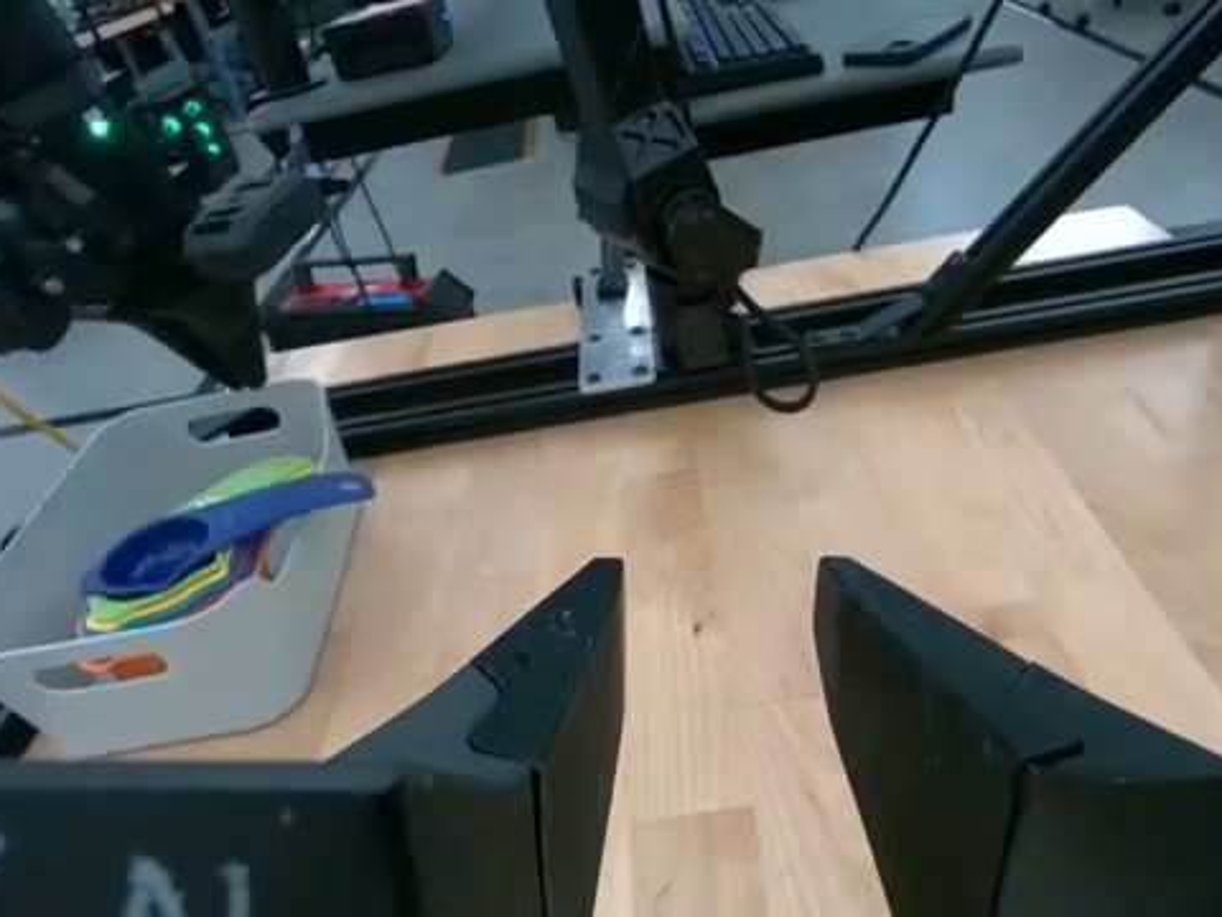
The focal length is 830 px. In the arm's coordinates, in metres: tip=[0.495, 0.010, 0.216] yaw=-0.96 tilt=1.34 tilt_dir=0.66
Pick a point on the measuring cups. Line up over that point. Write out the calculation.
Measuring cups: pixel (204, 551)
Where the gripper would land: below the image
Error right in the image ≈ -0.239 m
Error up in the image ≈ 0.210 m
Image right, in the arm's axes = (cos(yaw), sin(yaw)) = (cos(-0.96), sin(-0.96)) = (0.574, -0.819)
Image up, in the arm's axes = (-sin(yaw), cos(yaw)) = (0.819, 0.574)
Move = error right * image right + error up * image up = -0.239 * (0.574, -0.819) + 0.210 * (0.819, 0.574) = (0.035, 0.316) m
New position = tip + move = (0.495, 0.010) + (0.035, 0.316) = (0.530, 0.326) m
Distance to move = sqrt(0.035^2 + 0.316^2) = 0.318 m
Lined up before the move (within 0.02 m)? 0.318 >= 0.02, so no
